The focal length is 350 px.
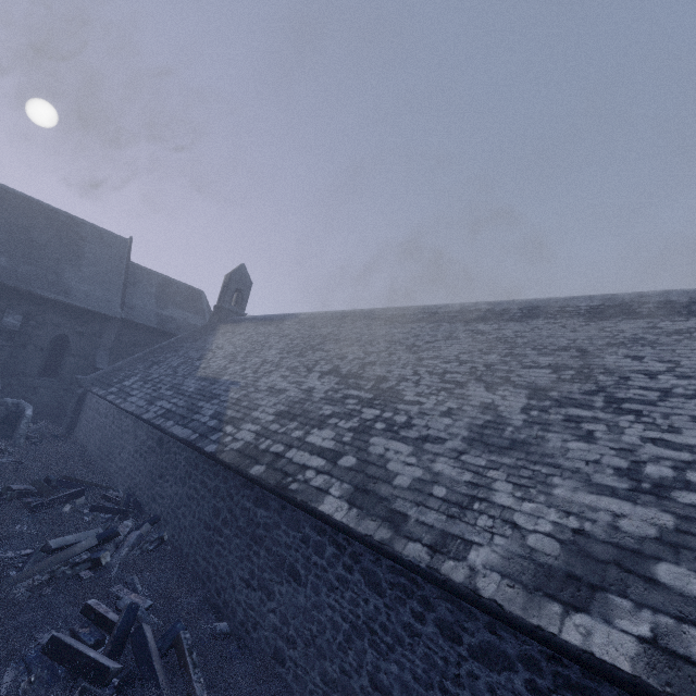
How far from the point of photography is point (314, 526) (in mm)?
5793

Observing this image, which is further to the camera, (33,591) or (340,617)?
(33,591)

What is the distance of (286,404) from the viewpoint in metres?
9.38

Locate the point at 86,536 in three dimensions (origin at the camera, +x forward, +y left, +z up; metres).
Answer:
(8.05, 6.05, -4.37)

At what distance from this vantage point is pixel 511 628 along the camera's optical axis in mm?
3520

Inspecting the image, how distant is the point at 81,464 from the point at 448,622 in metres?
14.7

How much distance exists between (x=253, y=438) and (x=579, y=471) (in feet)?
21.2

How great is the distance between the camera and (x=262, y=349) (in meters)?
14.7

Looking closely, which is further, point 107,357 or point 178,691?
point 107,357

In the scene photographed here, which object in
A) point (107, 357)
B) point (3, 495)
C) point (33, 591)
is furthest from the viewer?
point (107, 357)

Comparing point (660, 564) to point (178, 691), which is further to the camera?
point (178, 691)

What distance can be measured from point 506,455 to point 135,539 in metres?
8.42

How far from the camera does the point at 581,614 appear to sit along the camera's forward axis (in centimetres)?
334

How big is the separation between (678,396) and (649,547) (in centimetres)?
317

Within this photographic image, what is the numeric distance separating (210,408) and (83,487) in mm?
4482

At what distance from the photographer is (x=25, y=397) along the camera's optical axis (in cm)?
1888

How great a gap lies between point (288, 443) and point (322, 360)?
437 centimetres

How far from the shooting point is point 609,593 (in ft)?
11.3

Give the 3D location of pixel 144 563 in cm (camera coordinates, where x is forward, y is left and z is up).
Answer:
(746, 437, -463)

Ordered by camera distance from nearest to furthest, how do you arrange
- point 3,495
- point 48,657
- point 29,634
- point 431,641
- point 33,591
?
point 431,641 → point 48,657 → point 29,634 → point 33,591 → point 3,495

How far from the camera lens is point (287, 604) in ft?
18.8

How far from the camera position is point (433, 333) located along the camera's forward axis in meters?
11.3

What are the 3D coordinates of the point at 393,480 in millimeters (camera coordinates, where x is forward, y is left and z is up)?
(5691, -738, -2161)
